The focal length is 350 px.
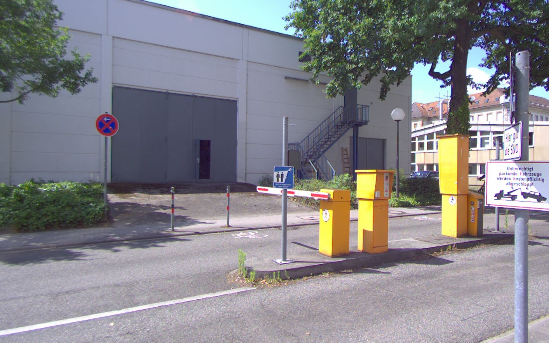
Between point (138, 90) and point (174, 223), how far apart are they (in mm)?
9233

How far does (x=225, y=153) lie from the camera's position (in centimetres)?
1821

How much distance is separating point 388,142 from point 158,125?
48.1 feet

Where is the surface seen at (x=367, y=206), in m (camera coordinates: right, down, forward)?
(1.54, 0.56, 5.73)

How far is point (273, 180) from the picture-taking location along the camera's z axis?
525 centimetres

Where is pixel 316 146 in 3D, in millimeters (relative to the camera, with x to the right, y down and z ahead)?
(2461, -1397, 20359)

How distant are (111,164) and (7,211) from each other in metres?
7.52

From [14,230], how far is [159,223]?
10.1 ft

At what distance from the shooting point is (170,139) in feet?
55.4

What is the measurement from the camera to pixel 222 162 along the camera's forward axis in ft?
59.5

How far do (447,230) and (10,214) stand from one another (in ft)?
32.0

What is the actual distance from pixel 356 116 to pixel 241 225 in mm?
14633

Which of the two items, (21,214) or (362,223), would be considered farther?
(21,214)

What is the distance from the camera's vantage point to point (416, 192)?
50.3 ft

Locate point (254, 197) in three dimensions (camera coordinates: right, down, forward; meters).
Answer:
(-0.76, 0.95, 13.58)

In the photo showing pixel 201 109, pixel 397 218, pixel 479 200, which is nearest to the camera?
pixel 479 200

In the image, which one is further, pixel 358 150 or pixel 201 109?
pixel 358 150

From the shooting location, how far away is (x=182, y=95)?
17118mm

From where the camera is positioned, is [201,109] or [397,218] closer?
[397,218]

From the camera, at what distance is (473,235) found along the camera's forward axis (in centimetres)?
690

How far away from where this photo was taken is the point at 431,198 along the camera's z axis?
15.0 m

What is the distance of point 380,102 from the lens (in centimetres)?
2283

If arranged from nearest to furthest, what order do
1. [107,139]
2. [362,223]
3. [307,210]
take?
[362,223] < [307,210] < [107,139]
